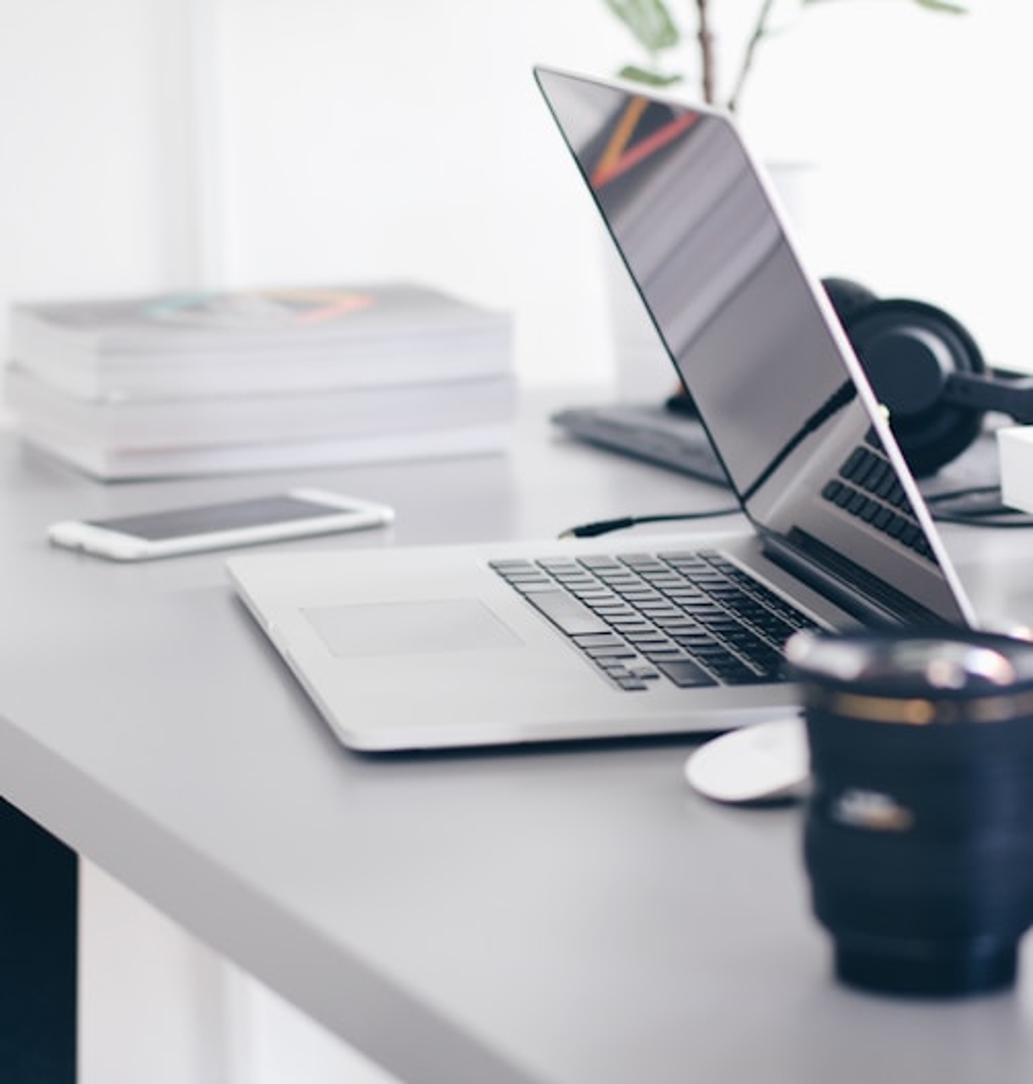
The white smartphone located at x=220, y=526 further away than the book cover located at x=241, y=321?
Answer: No.
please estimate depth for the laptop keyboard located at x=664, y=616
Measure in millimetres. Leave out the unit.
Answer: 1073
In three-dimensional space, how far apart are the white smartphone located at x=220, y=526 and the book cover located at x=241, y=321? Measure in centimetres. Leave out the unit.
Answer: 22.2
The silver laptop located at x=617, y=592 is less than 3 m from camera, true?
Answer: Yes.
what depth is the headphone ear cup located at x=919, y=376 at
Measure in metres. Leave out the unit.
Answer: 1.331
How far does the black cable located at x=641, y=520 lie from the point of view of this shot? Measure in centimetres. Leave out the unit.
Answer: 127.0
